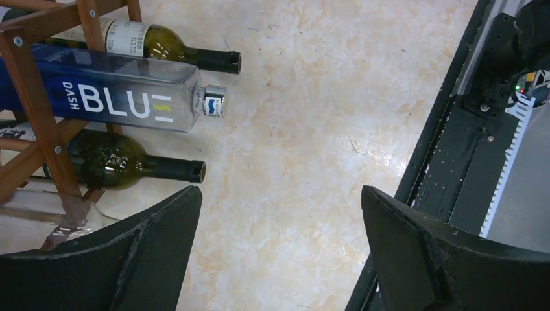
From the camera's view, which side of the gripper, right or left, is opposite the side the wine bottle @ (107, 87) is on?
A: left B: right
B
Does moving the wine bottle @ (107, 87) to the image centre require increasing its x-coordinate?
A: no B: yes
B
